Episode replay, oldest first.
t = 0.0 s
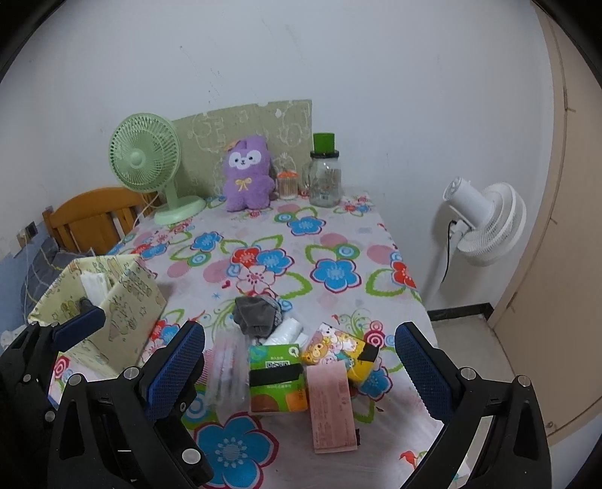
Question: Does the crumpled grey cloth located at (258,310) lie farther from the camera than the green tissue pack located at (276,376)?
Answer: yes

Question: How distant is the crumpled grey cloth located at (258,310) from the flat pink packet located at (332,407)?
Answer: 5.3 in

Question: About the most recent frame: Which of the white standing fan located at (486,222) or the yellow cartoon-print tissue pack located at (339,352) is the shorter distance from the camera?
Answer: the yellow cartoon-print tissue pack

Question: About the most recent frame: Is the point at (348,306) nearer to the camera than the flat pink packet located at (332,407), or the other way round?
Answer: the flat pink packet located at (332,407)

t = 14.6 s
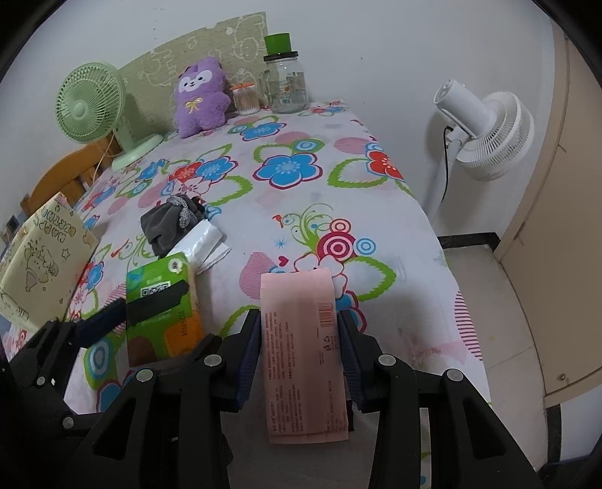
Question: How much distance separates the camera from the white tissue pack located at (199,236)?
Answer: 6.7 in

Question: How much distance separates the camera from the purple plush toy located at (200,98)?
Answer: 15.4 in

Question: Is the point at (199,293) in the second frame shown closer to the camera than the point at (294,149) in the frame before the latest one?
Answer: yes

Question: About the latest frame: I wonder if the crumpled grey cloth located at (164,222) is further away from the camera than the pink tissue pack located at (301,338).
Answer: yes

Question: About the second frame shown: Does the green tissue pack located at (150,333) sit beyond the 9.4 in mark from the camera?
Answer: no

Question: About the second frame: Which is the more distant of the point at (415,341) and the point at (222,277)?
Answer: the point at (222,277)

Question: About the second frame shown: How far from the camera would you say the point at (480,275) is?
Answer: 35.2 in

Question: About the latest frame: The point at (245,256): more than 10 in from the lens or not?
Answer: no

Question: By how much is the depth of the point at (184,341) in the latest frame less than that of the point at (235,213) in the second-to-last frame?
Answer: 18.8 in

